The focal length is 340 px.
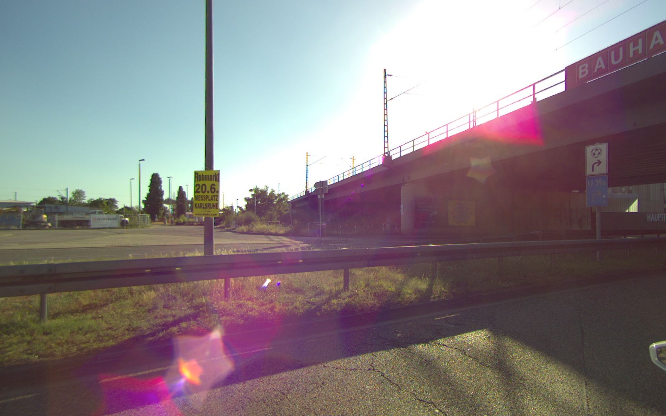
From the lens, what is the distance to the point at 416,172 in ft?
103

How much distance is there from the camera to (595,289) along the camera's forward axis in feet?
22.4

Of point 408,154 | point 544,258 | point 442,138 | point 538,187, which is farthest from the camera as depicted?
point 538,187

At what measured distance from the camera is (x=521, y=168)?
26.3 meters

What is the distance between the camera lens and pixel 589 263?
28.8 ft

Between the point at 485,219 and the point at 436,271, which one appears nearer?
the point at 436,271

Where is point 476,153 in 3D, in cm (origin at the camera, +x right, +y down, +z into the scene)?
(968, -376, 2354)

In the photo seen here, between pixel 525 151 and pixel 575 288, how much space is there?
563 inches

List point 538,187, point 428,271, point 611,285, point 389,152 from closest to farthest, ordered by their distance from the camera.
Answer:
point 428,271
point 611,285
point 389,152
point 538,187

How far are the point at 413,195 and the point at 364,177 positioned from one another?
12039mm

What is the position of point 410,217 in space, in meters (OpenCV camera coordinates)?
(7.16, 0.66, 32.50)

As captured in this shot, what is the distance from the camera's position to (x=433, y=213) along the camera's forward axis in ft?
110

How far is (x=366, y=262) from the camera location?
5598 mm

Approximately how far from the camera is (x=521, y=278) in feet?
22.4

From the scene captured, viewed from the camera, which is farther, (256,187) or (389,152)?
(256,187)

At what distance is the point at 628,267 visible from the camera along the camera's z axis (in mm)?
8881

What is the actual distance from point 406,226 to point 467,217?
749 cm

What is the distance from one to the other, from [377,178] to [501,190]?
1366 cm

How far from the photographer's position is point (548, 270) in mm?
7627

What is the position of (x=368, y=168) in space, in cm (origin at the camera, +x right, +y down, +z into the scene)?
(366, -444, 3748)

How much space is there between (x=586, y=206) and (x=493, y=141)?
30910 mm

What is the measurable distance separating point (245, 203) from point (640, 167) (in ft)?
157

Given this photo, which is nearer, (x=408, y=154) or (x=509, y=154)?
(x=509, y=154)
